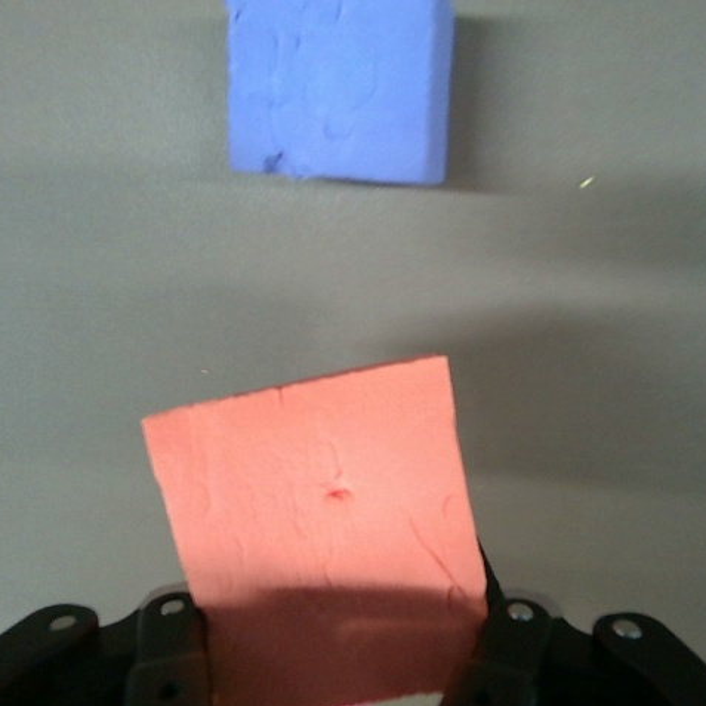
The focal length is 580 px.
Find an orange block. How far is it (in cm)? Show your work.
Position in the image: (317, 499)
Edge pixels: (185, 570), (471, 517)
Size in the image = √((471 - 185)² + (570 - 517)²) = 291 px
Actual size ≈ 5.6 cm
Distance from the camera = focal length × actual size / size in the image = 580 × 5.6 / 291 = 11.2 cm
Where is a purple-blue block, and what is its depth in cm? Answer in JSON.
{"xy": [339, 82], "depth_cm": 16.4}
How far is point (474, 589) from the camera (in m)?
0.112
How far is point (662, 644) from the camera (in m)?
0.103
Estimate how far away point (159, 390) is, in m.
0.276
